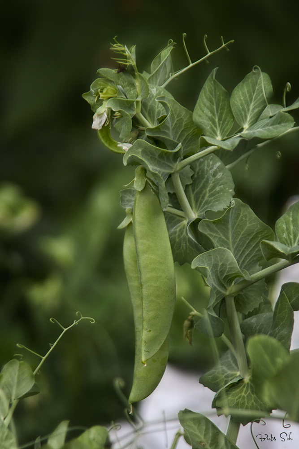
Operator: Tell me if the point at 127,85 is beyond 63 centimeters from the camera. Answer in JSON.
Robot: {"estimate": false}
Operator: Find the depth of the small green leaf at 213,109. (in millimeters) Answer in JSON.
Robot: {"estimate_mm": 305}
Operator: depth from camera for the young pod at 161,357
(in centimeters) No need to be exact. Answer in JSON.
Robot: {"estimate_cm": 29}
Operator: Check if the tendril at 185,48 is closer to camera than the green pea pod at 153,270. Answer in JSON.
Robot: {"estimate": false}
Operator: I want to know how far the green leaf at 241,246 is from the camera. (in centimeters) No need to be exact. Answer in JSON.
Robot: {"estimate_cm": 30}
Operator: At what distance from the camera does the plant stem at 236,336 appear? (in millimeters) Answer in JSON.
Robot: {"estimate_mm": 297}
